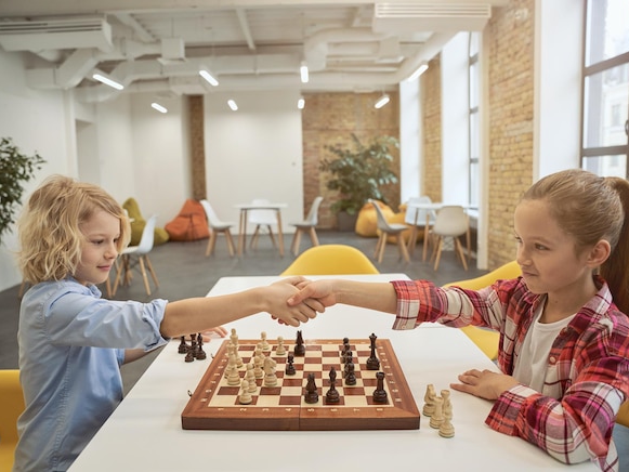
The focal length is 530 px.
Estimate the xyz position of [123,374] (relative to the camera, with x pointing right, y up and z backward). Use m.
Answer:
(-1.27, -0.92, -3.54)

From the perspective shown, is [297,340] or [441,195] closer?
[297,340]

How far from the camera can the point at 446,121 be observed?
30.7ft

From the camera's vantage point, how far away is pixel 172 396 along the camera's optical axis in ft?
4.36

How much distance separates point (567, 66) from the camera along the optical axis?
5.42m

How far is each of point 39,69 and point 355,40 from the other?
4696mm

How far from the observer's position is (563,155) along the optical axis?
559 centimetres

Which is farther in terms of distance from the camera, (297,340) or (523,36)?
(523,36)

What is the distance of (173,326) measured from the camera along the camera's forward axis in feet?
4.28

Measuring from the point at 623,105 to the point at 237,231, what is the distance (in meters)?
9.27

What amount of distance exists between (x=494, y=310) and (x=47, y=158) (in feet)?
27.3

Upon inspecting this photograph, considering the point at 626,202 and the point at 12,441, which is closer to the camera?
the point at 626,202

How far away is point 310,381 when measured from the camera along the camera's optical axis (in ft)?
4.12

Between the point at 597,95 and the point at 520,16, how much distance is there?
1254mm

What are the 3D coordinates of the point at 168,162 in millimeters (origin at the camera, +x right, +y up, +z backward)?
(-3427, 1714, -12432)

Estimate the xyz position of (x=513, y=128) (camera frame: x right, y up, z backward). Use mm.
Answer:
(2323, 1256, -6160)

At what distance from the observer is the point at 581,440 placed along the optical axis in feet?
3.28

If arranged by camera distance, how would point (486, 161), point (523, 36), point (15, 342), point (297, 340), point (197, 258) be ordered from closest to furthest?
point (297, 340), point (15, 342), point (523, 36), point (486, 161), point (197, 258)

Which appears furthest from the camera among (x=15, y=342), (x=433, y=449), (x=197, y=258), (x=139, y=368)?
(x=197, y=258)

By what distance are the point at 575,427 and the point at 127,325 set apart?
971mm

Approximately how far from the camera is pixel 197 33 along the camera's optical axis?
9018mm

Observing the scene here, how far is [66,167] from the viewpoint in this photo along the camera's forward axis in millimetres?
8959

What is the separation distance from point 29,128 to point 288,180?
5959 millimetres
